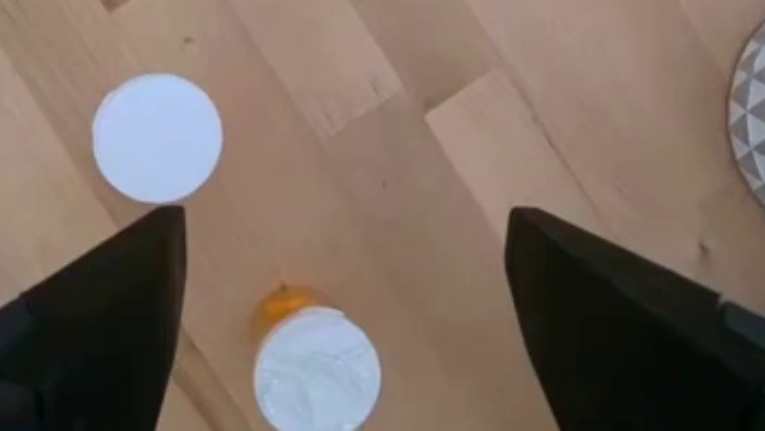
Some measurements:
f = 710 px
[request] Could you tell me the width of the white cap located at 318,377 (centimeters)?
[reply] Around 4.5 cm
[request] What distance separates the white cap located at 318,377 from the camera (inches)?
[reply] Around 9.7 in
